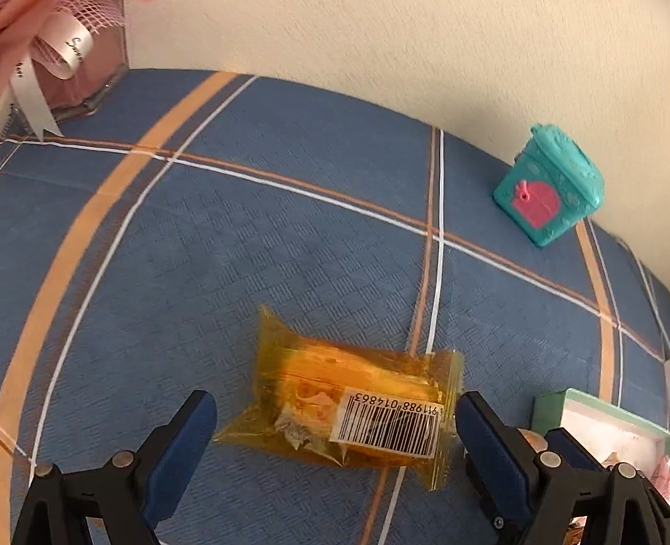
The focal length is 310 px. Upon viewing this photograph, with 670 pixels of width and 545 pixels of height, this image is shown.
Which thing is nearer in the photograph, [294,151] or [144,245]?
[144,245]

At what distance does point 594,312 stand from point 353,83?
12.78 inches

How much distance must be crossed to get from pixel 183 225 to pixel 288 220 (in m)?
0.07

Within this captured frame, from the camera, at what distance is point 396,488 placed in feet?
0.43

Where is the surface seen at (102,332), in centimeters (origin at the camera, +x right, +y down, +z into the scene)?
(-12.6, 2.9, 13.2)

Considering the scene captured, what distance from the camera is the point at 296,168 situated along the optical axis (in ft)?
0.69

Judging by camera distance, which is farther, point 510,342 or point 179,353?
point 510,342

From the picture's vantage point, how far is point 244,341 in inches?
5.88

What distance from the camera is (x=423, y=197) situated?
226 millimetres

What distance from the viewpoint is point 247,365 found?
0.14 meters

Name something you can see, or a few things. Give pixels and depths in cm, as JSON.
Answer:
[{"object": "yellow snack packet", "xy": [350, 406], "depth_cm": 11.3}, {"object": "tabletop", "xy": [233, 243], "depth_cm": 17.3}]

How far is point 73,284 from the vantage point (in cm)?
13.9

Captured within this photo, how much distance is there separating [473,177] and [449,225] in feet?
0.27

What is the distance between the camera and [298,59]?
25.9 cm

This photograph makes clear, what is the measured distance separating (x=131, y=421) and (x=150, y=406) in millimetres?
13

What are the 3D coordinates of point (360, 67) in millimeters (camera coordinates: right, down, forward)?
(25, -202, 257)

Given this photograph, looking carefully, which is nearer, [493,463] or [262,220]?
[493,463]

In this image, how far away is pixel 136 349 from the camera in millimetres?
134
